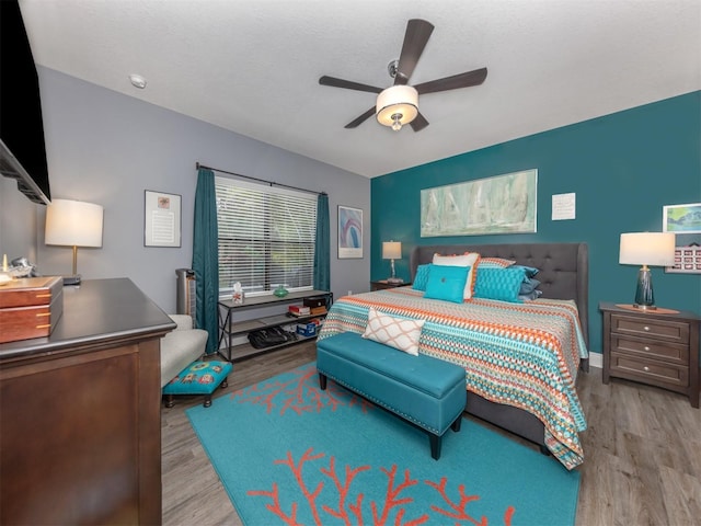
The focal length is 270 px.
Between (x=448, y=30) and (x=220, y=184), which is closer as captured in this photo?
(x=448, y=30)

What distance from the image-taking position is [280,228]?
12.7ft

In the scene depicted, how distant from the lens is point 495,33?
70.9 inches

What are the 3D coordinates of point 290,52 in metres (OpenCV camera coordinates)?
(-0.45, -1.58, 1.99)

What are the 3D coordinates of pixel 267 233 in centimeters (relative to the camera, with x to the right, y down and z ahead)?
(-117, -41, 375)

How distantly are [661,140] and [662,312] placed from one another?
167 centimetres

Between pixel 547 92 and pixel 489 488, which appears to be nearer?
pixel 489 488

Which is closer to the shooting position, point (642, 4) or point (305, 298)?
point (642, 4)

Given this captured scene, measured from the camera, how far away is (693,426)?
1891 mm

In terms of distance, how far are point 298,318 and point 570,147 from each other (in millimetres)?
3870

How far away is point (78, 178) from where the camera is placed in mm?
2367

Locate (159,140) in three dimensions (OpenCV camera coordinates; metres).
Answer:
(-2.01, -1.29, 2.80)

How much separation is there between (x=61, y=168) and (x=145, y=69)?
1.12 metres

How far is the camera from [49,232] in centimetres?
202

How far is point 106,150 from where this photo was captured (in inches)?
98.7

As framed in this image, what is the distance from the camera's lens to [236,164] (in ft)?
11.0

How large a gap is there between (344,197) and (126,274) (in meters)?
3.23

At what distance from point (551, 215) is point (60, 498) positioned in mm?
4200

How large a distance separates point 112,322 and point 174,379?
5.60 feet

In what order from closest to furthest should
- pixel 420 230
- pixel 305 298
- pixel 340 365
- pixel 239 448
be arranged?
pixel 239 448 → pixel 340 365 → pixel 305 298 → pixel 420 230

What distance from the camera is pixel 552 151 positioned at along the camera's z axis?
125 inches

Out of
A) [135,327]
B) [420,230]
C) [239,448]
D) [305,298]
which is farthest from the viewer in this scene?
[420,230]

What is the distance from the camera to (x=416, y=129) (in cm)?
246
